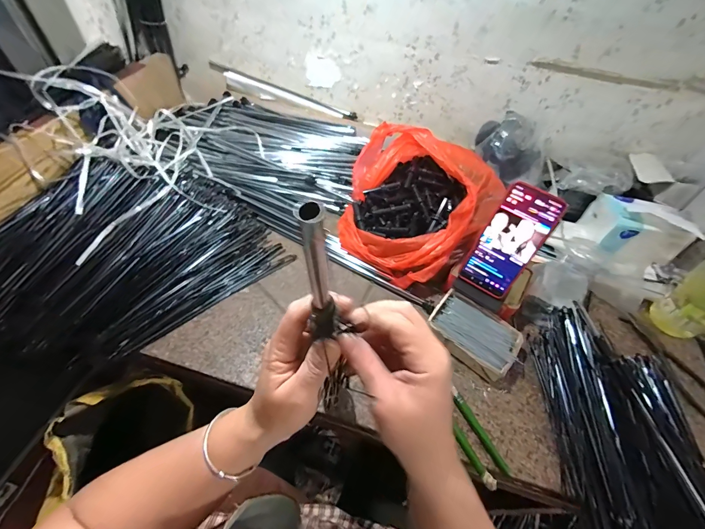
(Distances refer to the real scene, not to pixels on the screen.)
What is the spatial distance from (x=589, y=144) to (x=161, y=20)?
38.53 inches

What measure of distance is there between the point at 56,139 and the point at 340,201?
50.4cm

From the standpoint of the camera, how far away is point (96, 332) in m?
0.449

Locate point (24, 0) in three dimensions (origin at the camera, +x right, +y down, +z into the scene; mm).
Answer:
(-534, -430, 520)

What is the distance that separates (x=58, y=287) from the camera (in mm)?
461

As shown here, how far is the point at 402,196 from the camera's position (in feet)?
1.983

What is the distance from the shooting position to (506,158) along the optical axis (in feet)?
2.137

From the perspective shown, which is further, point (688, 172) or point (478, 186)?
point (688, 172)

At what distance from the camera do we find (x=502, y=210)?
462 mm

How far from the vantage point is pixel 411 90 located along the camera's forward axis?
71.1 cm

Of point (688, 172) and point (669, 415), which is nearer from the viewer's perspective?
point (669, 415)

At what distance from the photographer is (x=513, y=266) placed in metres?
0.471

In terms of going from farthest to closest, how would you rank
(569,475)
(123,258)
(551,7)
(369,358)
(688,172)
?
1. (688,172)
2. (551,7)
3. (123,258)
4. (569,475)
5. (369,358)

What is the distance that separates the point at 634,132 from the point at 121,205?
98.6 cm

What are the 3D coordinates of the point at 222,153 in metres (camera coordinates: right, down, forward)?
(-0.288, -0.247, 0.708)

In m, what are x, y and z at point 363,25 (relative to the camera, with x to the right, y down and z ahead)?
(0.023, -0.481, 0.642)

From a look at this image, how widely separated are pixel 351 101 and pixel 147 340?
65.7 centimetres

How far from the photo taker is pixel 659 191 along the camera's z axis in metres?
0.646

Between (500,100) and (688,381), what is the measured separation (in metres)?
0.603

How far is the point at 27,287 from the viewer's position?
46.0 centimetres

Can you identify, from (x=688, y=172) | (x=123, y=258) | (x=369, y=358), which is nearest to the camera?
(x=369, y=358)

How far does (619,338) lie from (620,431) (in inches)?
6.92
